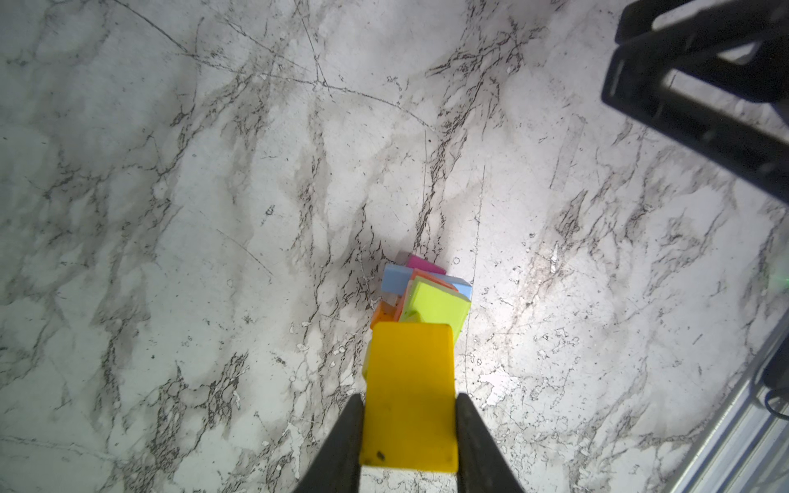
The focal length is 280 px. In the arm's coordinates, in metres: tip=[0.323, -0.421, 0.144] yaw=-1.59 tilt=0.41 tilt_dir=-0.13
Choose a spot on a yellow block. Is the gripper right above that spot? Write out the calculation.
Yellow block: at (409, 384)
Going straight down, the gripper lands at: (403, 412)
Offset right in the picture ≈ 0.002 m
Offset up in the picture ≈ 0.011 m
Picture right, in the arm's axes = (cos(yaw), sin(yaw)) = (cos(-1.59), sin(-1.59)) = (-0.019, -1.000)
Picture up, in the arm's axes = (-sin(yaw), cos(yaw)) = (1.000, -0.019)
Move = offset right × picture right + offset up × picture up = 0.002 × (-0.019, -1.000) + 0.011 × (1.000, -0.019) = (0.011, -0.002) m
New position = tip + move = (0.323, -0.421) + (0.011, -0.002) = (0.334, -0.423) m
Length of the move = √(0.011² + (-0.002)²) = 0.011 m
Lined up (within 0.02 m)? 0.011 < 0.02, so yes
